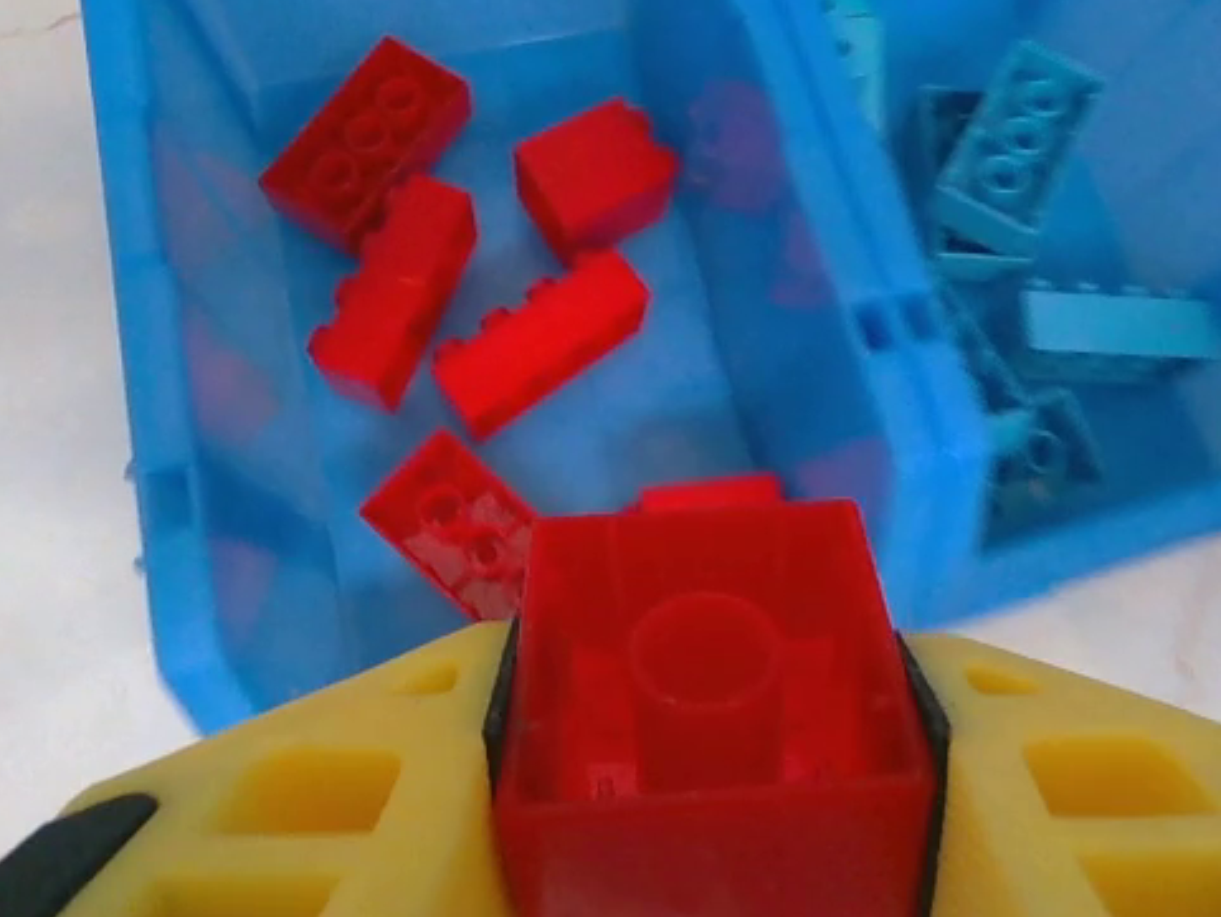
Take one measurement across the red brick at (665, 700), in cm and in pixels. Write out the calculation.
Real size ≈ 3.1 cm
Edges: (507, 700), (913, 700)
Size in pixels = 913 - 507 = 406 px
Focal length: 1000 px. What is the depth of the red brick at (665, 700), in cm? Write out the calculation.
Distance = focal length * real size / size in pixels = 1000 * 3.1 / 406 = 7.6 cm
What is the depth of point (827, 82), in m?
0.232
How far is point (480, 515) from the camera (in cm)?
26.7
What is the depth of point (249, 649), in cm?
19.0
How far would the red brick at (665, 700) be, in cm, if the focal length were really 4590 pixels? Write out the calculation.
Distance = focal length * real size / size in pixels = 4590 * 3.1 / 406 = 35.0 cm
